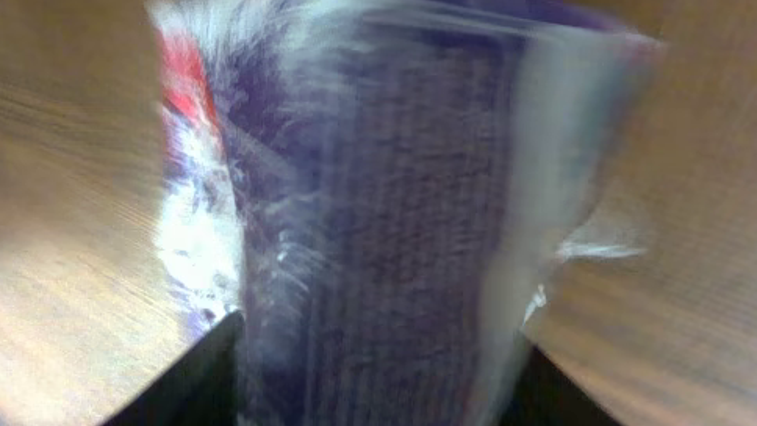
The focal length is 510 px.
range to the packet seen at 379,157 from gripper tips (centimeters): 3.6
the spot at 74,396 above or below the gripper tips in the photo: below
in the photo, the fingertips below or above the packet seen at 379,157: below
